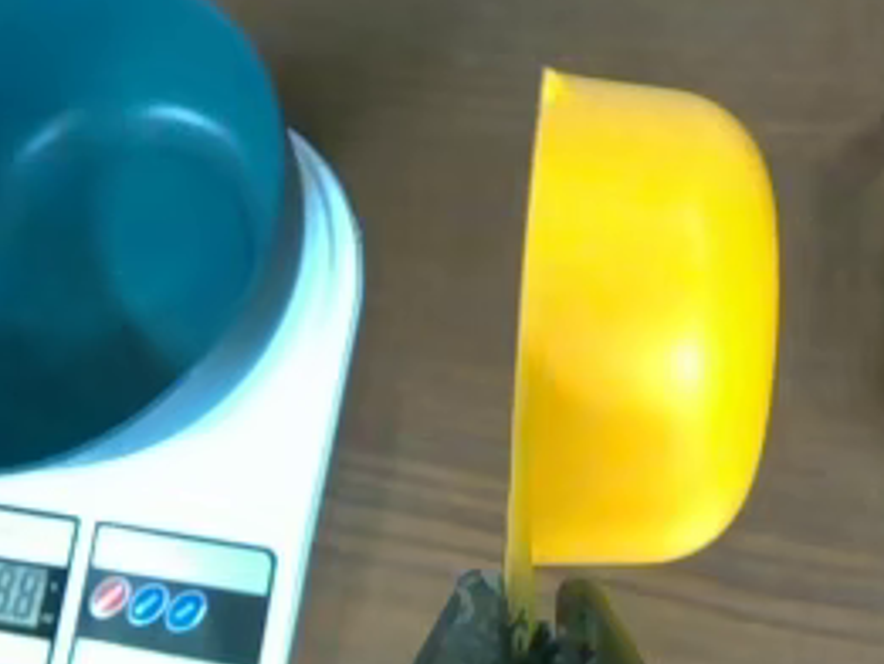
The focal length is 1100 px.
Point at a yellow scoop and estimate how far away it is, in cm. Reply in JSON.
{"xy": [648, 296], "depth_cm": 10.2}
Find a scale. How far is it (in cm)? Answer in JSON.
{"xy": [93, 584], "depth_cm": 37.4}
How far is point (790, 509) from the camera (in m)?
0.371
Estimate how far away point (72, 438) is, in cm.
36.5
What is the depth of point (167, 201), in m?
0.405
